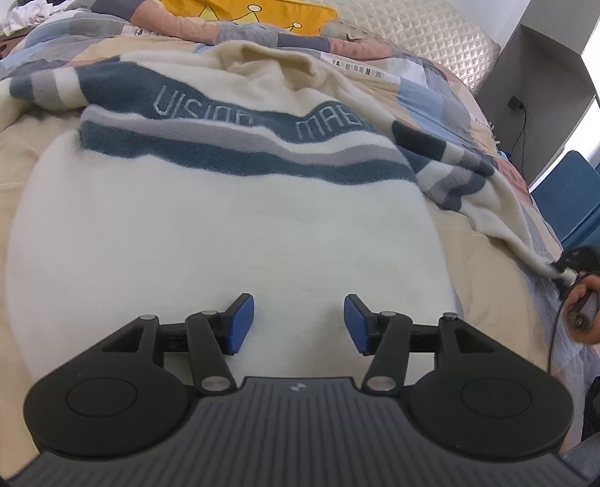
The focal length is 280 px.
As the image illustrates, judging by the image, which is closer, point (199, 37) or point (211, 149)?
point (211, 149)

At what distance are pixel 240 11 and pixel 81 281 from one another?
96.5 centimetres

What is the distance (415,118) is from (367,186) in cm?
54.0

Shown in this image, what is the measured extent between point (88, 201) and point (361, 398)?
8.59 inches

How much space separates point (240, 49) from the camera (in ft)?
1.273

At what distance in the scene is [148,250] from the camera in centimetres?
16.6

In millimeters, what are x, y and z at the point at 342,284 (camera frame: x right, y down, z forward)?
(29, 34, 188)

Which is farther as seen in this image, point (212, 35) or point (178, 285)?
point (212, 35)

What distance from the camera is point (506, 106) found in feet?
4.176

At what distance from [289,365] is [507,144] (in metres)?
1.906

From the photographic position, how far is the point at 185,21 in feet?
1.692

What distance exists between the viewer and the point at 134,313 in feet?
0.449

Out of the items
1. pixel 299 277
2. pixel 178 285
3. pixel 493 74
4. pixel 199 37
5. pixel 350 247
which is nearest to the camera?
pixel 178 285

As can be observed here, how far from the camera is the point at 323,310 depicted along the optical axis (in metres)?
0.173

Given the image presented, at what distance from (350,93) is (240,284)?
0.425m

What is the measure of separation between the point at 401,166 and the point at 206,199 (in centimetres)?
20.3

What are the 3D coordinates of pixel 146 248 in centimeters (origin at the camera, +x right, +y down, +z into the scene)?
(-10.1, 0.9, 16.5)

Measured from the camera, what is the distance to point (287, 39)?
25.21 inches

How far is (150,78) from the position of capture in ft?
0.901

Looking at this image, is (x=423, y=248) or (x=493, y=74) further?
(x=493, y=74)

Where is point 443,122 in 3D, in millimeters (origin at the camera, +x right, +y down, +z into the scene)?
(437, -347, 728)

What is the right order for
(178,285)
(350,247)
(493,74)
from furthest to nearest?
(493,74)
(350,247)
(178,285)

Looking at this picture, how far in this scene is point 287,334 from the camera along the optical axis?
15.9cm
